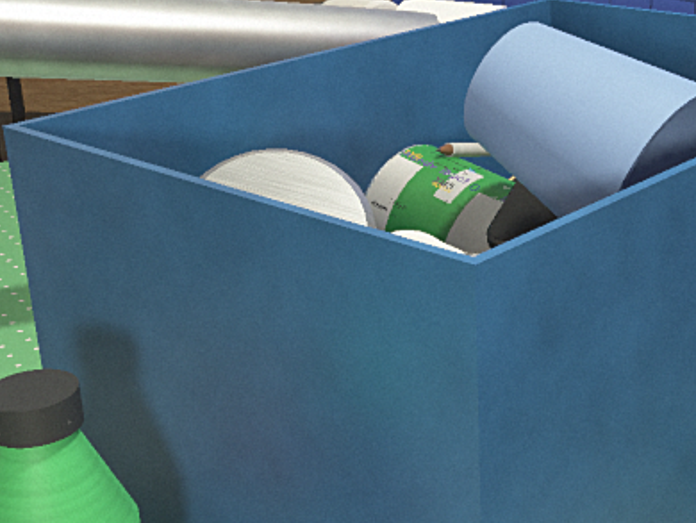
please estimate depth for the cup seen at (586, 116)
No need to be exact.
Answer:
497 mm
I want the one farther from the camera, pixel (156, 361) or pixel (18, 522).
Answer:
pixel (156, 361)
Determine the additional camera distance of pixel (24, 315) over pixel (170, 120). No need to be exact.
Answer:
324 mm
Which object, pixel (395, 90) or pixel (159, 454), has more distance to the camera?
Answer:
pixel (395, 90)
Tell me how far into the scene pixel (145, 375) sits, measured from the camera. No need to be exact.
Answer:
517 mm
How far is it from pixel (24, 315) over to the cup seen at (586, 116)? No need to be exact.
Answer:
541 mm
Report the point-to-point distance between pixel (159, 454) and pixel (170, 120). No need to be exact.
Answer:
160 mm
